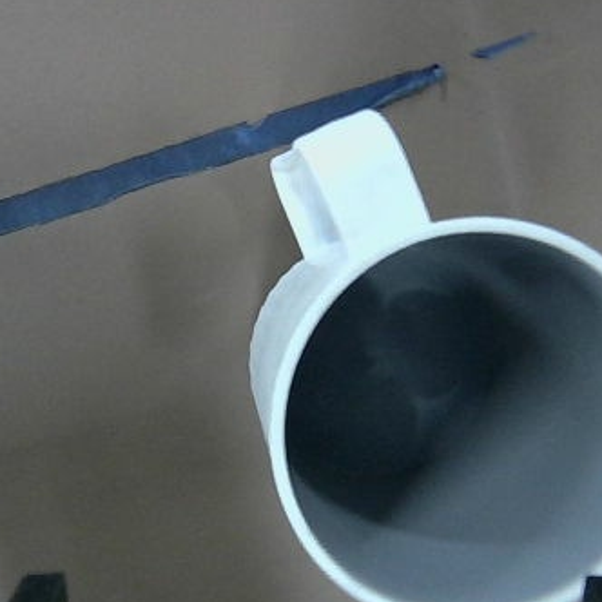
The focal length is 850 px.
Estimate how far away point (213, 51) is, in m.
0.243
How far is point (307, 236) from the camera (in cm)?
19.0
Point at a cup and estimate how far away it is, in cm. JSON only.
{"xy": [466, 421], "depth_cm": 25.1}
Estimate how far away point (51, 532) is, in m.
0.262
